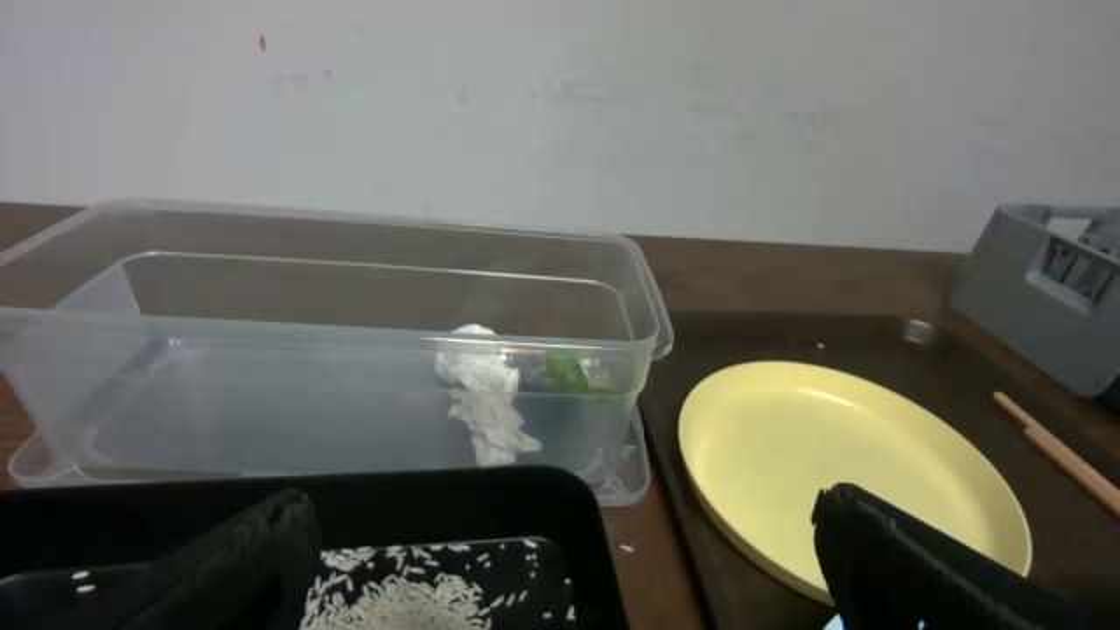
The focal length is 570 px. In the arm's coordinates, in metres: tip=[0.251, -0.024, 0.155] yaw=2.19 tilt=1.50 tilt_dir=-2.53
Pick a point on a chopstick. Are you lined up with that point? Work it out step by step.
Chopstick: pixel (1082, 473)
Where the gripper would land if it went straight down: below the image
Error right in the image ≈ 0.345 m
Error up in the image ≈ 0.193 m
Image right, in the arm's axes = (cos(yaw), sin(yaw)) = (cos(2.19), sin(2.19)) = (-0.580, 0.814)
Image up, in the arm's axes = (-sin(yaw), cos(yaw)) = (-0.814, -0.580)
Move = error right * image right + error up * image up = 0.345 * (-0.580, 0.814) + 0.193 * (-0.814, -0.580) = (-0.357, 0.169) m
Goal = tip + move = (0.251, -0.024) + (-0.357, 0.169) = (-0.106, 0.145) m
Length of the move = sqrt((-0.357)^2 + 0.169^2) = 0.395 m
Lined up (within 0.02 m)? 0.395 >= 0.02, so no
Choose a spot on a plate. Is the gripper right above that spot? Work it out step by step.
Plate: pixel (795, 427)
Where the gripper would land if it went straight down: below the image
Error right in the image ≈ 0.168 m
Error up in the image ≈ 0.215 m
Image right, in the arm's axes = (cos(yaw), sin(yaw)) = (cos(2.19), sin(2.19)) = (-0.580, 0.814)
Image up, in the arm's axes = (-sin(yaw), cos(yaw)) = (-0.814, -0.580)
Move = error right * image right + error up * image up = 0.168 * (-0.580, 0.814) + 0.215 * (-0.814, -0.580) = (-0.272, 0.012) m
Goal = tip + move = (0.251, -0.024) + (-0.272, 0.012) = (-0.021, -0.012) m
Length of the move = sqrt((-0.272)^2 + 0.012^2) = 0.272 m
Lined up (within 0.02 m)? 0.272 >= 0.02, so no
